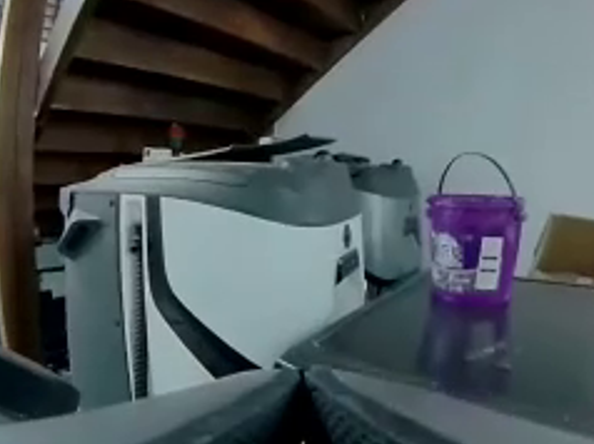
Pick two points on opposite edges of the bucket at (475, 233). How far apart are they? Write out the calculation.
True size: about 14.3 cm
Edge pixels: (430, 229), (520, 229)
Size in pixels = 520 - 430 = 90 px
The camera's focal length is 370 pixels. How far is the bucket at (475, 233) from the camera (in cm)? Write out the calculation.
Depth = focal length * true size / size in pixels = 370 * 14.3 / 90 = 58.8 cm
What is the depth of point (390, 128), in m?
1.791
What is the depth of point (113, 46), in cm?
125.1
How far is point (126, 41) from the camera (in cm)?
128.6
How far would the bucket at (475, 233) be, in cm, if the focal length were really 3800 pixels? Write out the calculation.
Depth = focal length * true size / size in pixels = 3800 * 14.3 / 90 = 603.8 cm
